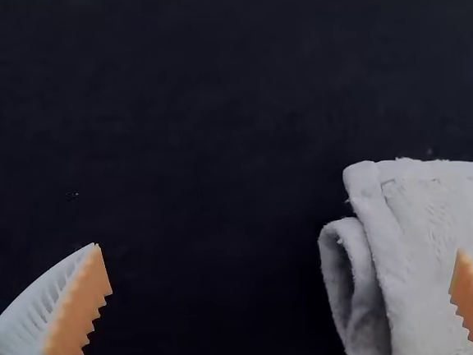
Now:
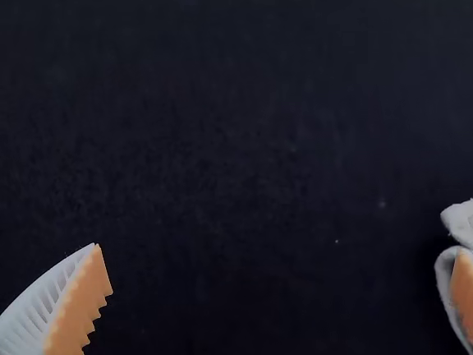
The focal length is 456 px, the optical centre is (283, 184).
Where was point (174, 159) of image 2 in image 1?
[205, 88]
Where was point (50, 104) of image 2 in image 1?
[68, 31]
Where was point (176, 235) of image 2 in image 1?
[205, 171]
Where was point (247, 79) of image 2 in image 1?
[287, 10]
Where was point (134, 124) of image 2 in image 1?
[161, 51]
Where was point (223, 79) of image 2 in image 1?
[261, 9]
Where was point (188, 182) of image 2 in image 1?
[221, 114]
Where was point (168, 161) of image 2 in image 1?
[199, 90]
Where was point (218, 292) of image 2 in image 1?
[252, 238]
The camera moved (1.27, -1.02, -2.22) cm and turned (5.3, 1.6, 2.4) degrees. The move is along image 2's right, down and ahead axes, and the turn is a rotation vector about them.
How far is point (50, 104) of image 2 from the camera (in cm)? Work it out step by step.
In image 1: (68, 31)
Lens distortion: too large to triangulate
Depth by eye ≈ 21.5 cm
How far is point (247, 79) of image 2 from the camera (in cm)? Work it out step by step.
In image 1: (287, 10)
Lens distortion: too large to triangulate
Depth by eye ≈ 25.4 cm
